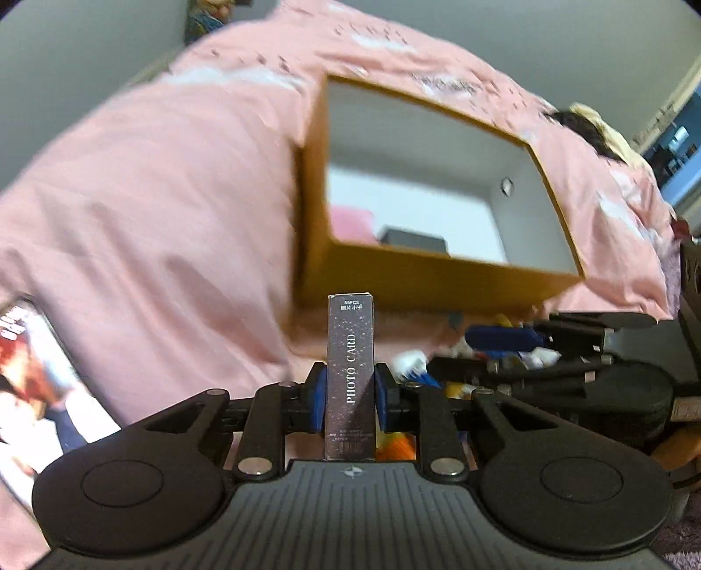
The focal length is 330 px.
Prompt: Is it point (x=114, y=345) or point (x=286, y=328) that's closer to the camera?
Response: Point (x=114, y=345).

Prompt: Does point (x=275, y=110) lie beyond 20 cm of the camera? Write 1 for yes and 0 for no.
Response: 1

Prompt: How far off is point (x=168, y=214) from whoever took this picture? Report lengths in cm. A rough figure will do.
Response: 15 cm.

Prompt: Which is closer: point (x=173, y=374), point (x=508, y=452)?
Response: Point (x=508, y=452).

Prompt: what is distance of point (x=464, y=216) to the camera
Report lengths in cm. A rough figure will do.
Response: 42 cm.

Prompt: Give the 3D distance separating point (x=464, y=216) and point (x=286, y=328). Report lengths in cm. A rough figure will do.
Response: 29 cm.

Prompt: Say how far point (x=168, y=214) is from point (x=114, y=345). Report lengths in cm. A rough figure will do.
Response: 7 cm.

